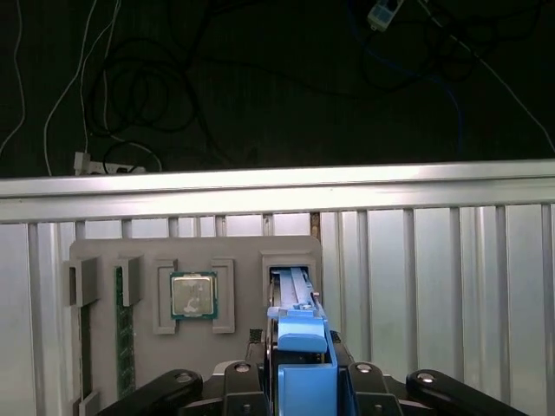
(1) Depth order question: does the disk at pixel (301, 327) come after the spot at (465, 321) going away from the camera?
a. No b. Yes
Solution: a. No
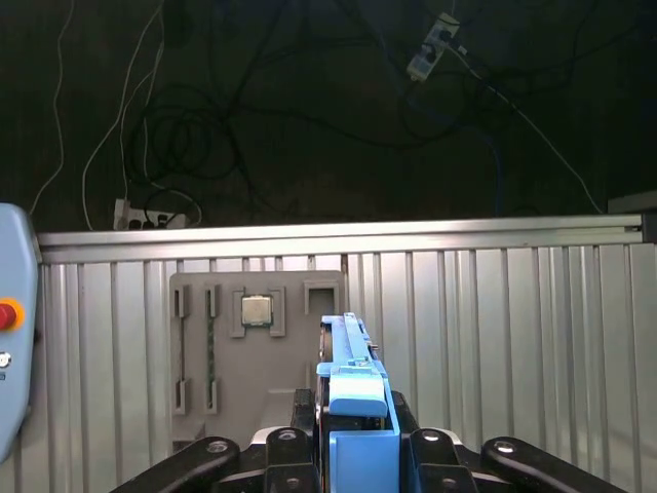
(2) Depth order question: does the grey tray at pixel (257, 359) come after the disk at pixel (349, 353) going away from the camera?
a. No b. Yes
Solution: b. Yes
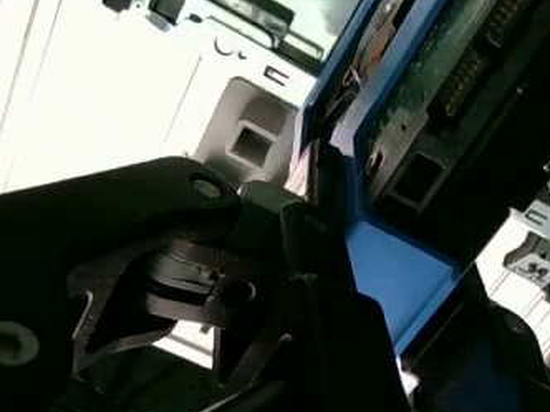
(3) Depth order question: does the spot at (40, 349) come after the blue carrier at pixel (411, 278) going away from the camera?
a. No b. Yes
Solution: a. No
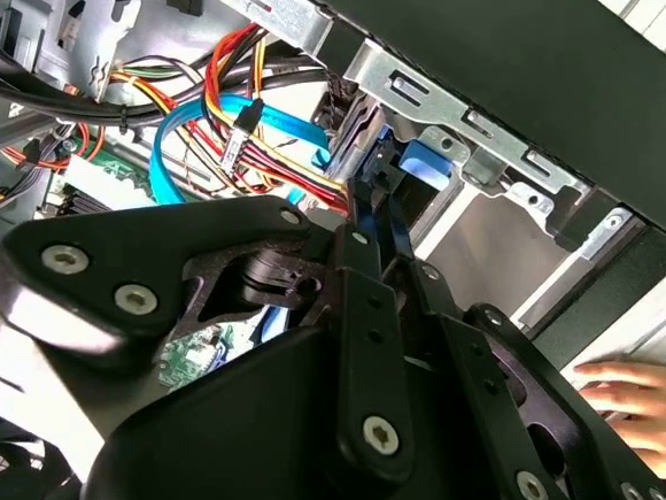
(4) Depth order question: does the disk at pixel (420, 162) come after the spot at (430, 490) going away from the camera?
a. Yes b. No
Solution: a. Yes
